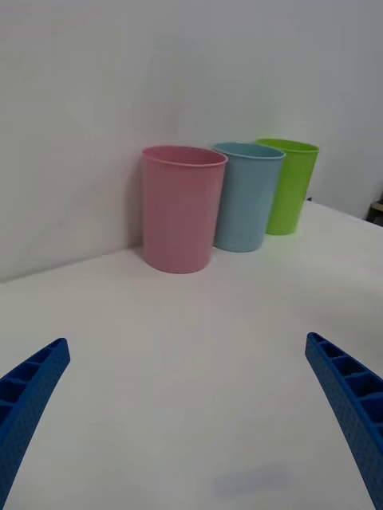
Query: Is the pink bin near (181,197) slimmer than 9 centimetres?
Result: No
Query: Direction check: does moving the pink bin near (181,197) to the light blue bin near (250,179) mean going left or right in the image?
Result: Right
